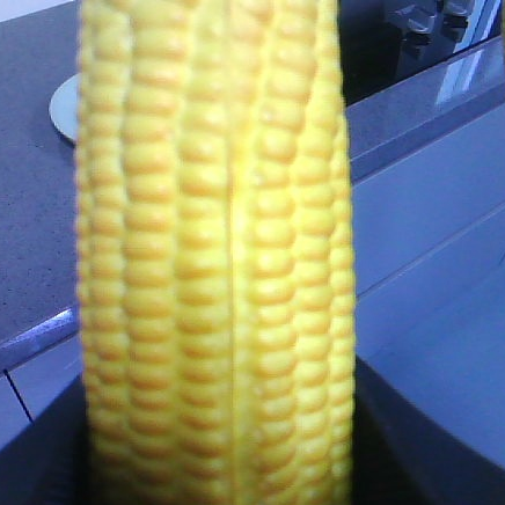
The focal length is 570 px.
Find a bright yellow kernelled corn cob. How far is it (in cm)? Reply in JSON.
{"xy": [216, 277], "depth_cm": 8.4}
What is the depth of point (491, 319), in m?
1.374
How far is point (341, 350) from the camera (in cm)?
9.6
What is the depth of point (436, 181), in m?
0.856
